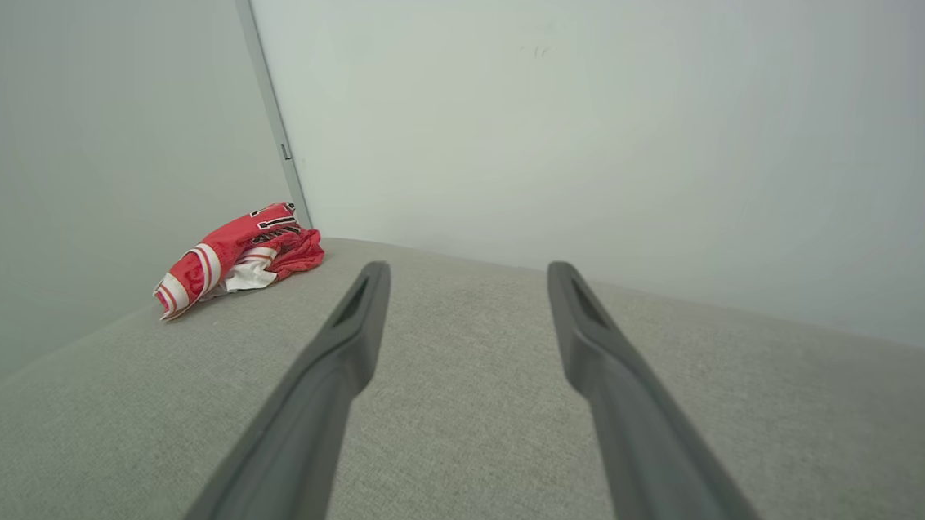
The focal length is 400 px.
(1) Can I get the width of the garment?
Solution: Roughly 0.085 m.
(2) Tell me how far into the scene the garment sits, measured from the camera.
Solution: Roughly 0.498 m.
